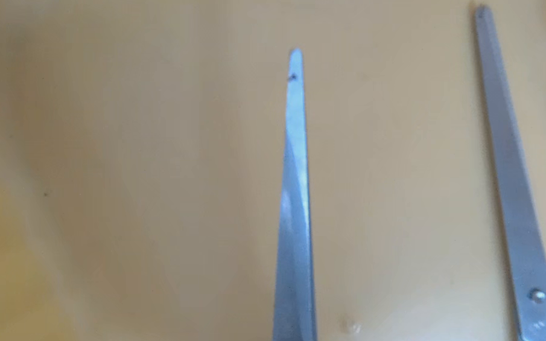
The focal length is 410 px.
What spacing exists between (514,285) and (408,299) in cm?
2.6

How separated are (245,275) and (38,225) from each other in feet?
0.177

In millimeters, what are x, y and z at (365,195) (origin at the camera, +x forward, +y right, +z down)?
(98, 23, 6)

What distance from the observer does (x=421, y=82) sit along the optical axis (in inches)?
3.69

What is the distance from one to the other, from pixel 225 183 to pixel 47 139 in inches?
1.80

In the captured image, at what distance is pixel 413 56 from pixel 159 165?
66 mm

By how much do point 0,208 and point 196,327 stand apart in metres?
0.055

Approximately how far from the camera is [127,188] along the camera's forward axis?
10.5cm

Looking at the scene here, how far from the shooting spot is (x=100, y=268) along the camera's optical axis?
107 mm

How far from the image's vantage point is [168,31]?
0.101m

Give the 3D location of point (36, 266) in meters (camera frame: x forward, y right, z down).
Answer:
(0.106, -0.060, 0.023)

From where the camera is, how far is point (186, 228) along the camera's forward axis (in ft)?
0.342

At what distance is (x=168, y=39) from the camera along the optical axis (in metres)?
0.101

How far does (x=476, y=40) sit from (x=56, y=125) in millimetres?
102

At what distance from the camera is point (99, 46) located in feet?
0.339

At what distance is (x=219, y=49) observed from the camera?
9.9cm

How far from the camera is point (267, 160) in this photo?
0.327ft

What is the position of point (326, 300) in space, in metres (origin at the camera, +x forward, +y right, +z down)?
(0.101, 0.014, 0.031)
